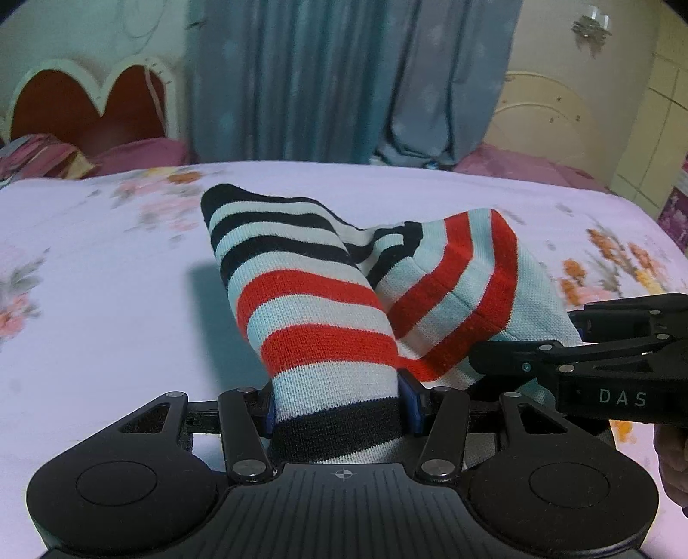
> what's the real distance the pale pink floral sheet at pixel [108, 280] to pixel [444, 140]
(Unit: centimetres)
161.7cm
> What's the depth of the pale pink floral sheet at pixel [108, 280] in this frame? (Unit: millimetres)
268mm
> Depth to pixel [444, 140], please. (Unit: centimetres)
145.7cm
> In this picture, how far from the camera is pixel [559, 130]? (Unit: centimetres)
159.1cm
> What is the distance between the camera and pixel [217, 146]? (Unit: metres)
1.257m
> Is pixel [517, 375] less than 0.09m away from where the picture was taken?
no
